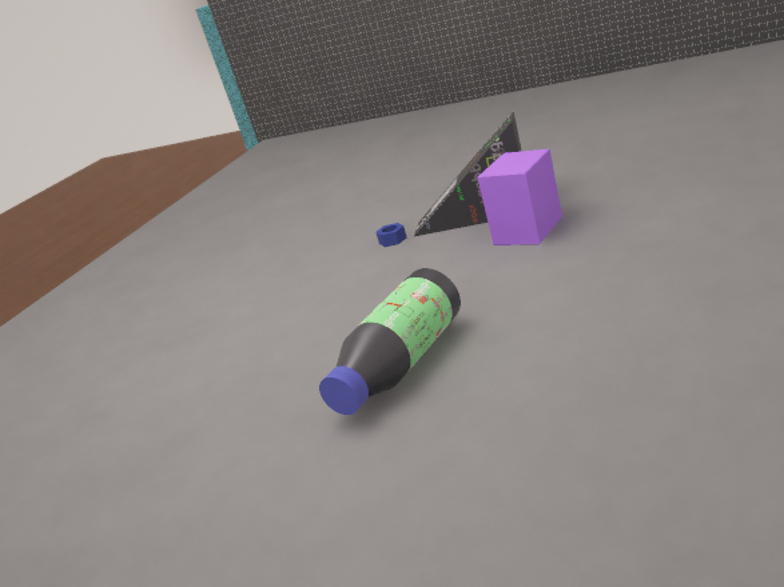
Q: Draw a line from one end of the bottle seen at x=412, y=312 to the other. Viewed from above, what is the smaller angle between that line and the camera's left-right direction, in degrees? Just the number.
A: 59
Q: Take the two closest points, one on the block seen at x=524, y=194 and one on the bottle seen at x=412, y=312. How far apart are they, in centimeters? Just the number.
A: 14
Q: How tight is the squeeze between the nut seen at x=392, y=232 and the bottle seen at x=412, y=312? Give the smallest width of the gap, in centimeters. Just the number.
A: 18
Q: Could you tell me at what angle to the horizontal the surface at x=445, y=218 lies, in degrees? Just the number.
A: 90
